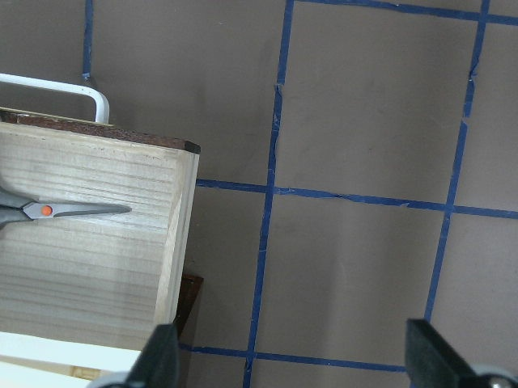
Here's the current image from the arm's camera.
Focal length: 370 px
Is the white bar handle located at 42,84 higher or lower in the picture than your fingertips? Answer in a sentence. In the picture, the white bar handle located at 42,84 appears higher than the fingertips.
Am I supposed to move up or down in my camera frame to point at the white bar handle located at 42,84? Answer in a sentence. Shift up, then it points at the white bar handle located at 42,84.
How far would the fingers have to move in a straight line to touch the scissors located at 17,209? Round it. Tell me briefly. About 33 centimeters.
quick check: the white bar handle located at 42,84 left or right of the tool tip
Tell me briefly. Hmm, left.
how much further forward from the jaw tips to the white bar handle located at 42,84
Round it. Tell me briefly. Looks like 19 centimeters.
